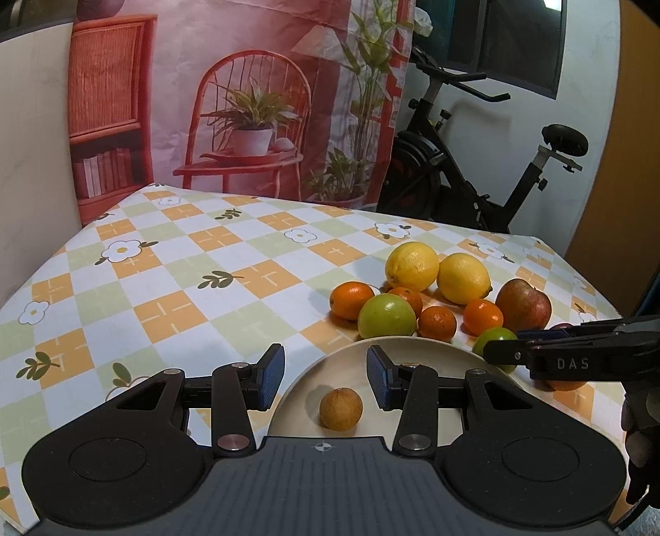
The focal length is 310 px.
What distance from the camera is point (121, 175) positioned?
62.3 cm

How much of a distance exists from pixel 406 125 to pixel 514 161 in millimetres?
564

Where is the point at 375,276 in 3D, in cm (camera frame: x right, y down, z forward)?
(6.1, -0.4, 36.0)

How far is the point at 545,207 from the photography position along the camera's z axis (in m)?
1.18

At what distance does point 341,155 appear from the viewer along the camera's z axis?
1147 mm

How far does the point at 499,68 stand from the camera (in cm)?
116.3

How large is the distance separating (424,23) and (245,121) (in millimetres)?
1370

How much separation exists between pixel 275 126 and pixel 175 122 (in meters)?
0.33

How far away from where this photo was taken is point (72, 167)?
0.52 metres

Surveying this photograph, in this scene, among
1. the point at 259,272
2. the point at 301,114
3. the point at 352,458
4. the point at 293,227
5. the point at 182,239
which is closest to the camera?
the point at 352,458

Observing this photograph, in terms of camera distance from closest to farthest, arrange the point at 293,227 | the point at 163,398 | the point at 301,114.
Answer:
the point at 163,398 → the point at 293,227 → the point at 301,114

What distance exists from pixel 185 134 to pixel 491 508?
0.89m

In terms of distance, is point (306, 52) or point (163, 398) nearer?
point (163, 398)

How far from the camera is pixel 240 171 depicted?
0.89m

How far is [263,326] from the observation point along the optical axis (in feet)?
0.87

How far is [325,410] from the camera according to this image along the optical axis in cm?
17.5

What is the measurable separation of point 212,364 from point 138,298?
0.377 ft

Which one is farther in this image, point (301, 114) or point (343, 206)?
point (343, 206)

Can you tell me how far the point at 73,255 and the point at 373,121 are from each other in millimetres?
1183

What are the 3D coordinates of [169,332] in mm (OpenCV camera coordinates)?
(-132, 45, 237)

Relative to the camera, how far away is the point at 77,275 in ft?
0.89

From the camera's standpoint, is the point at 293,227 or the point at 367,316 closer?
the point at 367,316

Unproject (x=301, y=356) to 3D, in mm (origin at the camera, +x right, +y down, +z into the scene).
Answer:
(-18, 62, 242)
